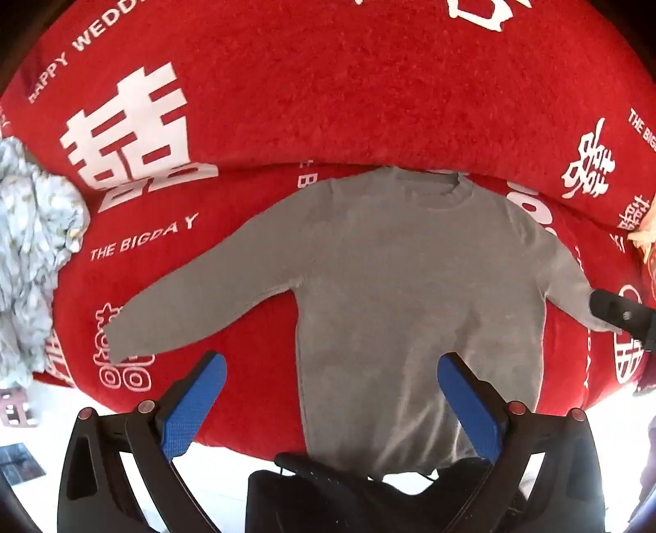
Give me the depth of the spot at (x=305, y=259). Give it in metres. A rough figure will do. About 0.36 metres.
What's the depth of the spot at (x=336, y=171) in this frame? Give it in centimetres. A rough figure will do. 41 centimetres from the camera.
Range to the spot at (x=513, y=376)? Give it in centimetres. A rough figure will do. Close to 29 centimetres.
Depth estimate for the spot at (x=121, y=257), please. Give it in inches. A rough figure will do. Close to 15 inches.
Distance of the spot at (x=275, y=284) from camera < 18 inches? yes
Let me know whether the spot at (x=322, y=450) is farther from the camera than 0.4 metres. no
